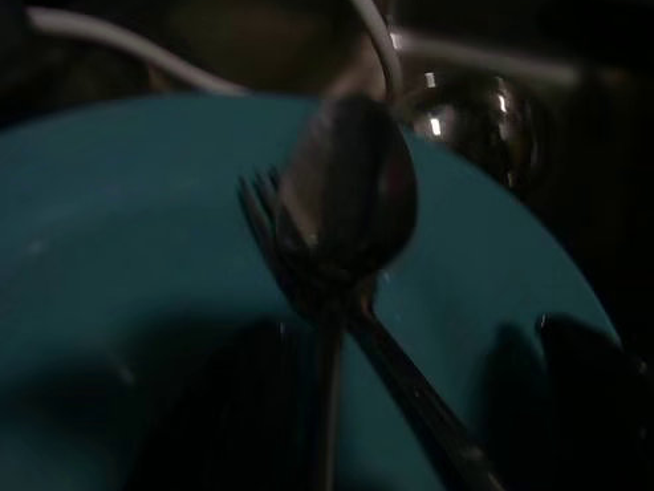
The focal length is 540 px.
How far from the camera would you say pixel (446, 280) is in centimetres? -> 13.6cm.
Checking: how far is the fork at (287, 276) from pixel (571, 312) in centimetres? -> 6.9cm.
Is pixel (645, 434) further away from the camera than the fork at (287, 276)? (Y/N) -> N.
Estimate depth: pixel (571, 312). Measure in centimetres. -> 12.0cm.
